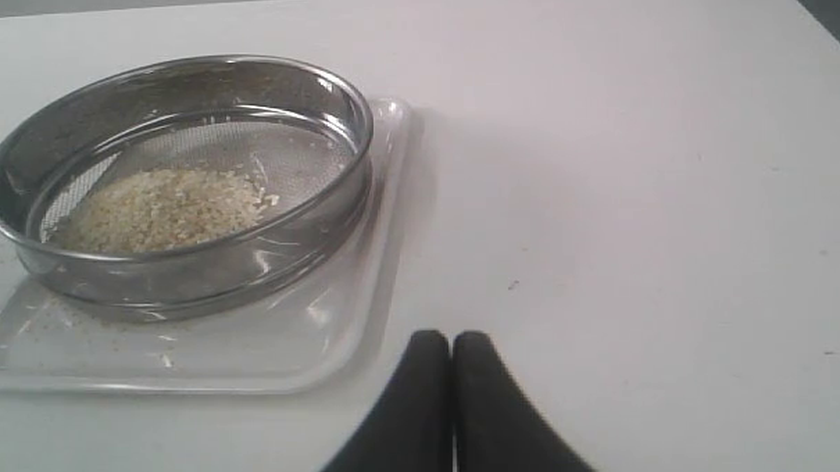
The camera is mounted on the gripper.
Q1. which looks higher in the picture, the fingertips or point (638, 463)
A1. the fingertips

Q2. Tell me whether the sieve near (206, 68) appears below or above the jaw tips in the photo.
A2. above

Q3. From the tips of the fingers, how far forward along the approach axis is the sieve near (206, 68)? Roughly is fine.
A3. 0.36 m

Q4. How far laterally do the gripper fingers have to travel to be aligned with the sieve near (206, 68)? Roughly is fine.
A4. left: 0.15 m

